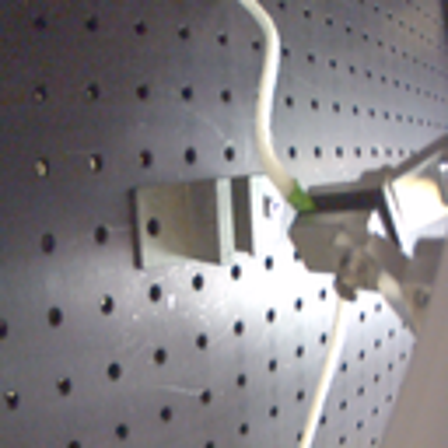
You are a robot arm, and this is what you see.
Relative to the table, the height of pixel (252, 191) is 3 centimeters.
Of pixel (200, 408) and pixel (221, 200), pixel (200, 408) is lower.
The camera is 17 centimeters above the table.
